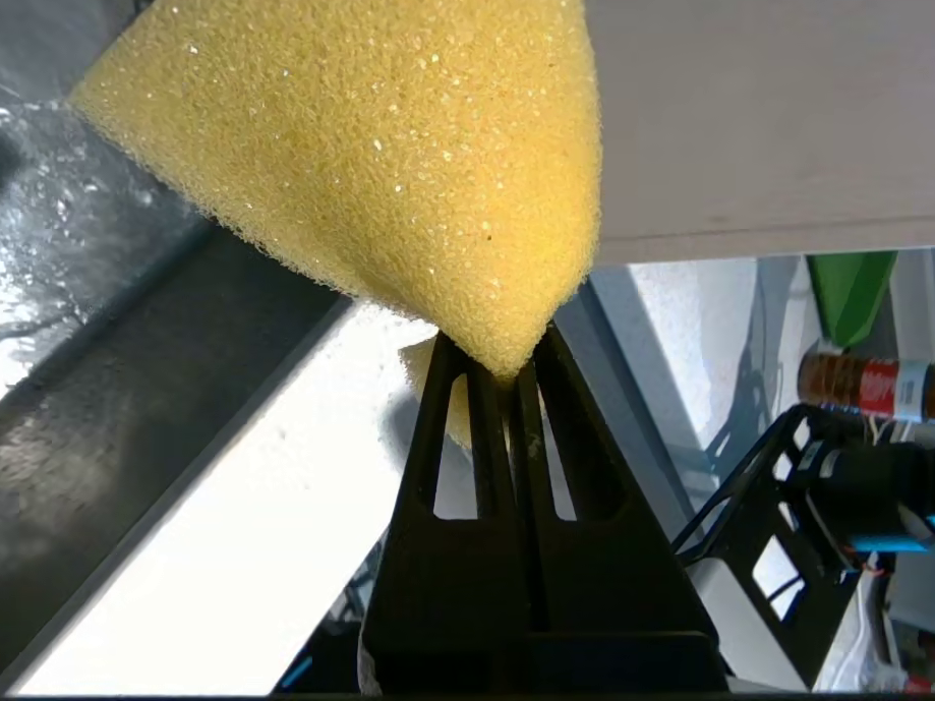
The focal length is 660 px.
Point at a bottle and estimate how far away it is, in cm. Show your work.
Pixel: (892, 389)
Edge pixels: (920, 421), (925, 362)
Size in pixels = sqrt((925 - 920)^2 + (421 - 362)^2) = 59 px
Physical size ≈ 6.0 cm
Depth = focal length * physical size / size in pixels = 660 * 6.0 / 59 = 67.1 cm
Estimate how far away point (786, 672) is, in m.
0.53
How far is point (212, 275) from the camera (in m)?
0.47
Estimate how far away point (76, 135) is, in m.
0.42
